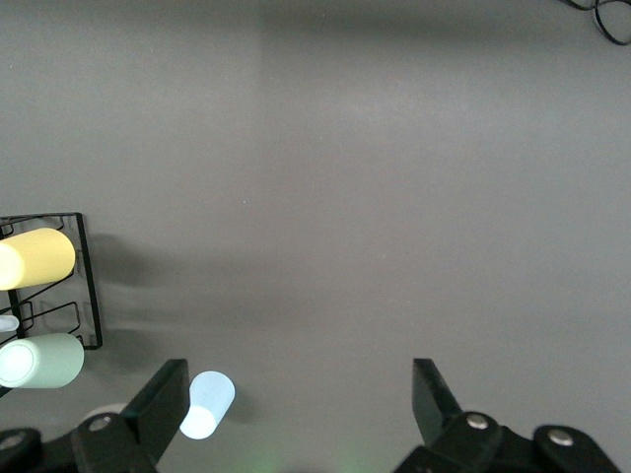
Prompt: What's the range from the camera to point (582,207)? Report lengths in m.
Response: 0.571 m.

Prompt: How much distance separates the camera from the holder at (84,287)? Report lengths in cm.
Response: The depth is 61.2 cm.

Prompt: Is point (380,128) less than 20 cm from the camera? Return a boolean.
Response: false

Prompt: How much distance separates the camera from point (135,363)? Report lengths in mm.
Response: It's 641 mm away.

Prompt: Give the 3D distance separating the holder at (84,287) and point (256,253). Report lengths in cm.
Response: ~28.9 cm

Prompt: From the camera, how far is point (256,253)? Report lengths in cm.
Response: Depth: 59.4 cm.

